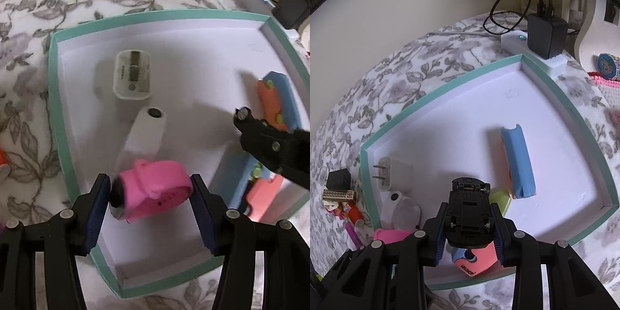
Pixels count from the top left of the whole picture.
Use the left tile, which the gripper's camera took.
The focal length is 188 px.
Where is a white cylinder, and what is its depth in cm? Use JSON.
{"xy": [145, 131], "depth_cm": 10.9}
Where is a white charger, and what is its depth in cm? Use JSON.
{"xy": [133, 75], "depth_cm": 12.2}
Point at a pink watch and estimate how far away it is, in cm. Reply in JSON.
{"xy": [152, 189], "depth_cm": 8.7}
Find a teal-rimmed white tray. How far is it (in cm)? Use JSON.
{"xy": [55, 80], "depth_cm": 14.1}
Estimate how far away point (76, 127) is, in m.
0.151
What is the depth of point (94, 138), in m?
0.150
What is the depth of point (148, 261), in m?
0.126
